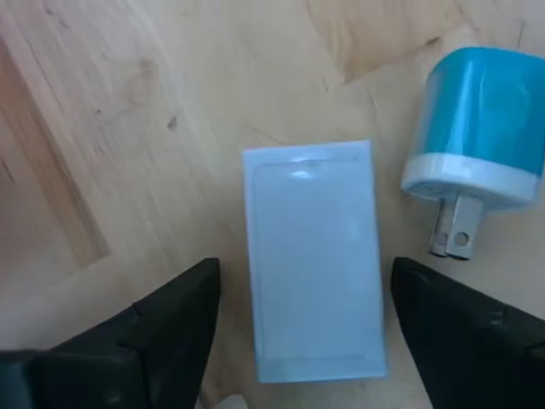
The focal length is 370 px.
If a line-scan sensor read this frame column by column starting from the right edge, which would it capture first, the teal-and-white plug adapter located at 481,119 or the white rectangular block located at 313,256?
the teal-and-white plug adapter
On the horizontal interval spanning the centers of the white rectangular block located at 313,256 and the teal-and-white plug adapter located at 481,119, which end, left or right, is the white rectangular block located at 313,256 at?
left
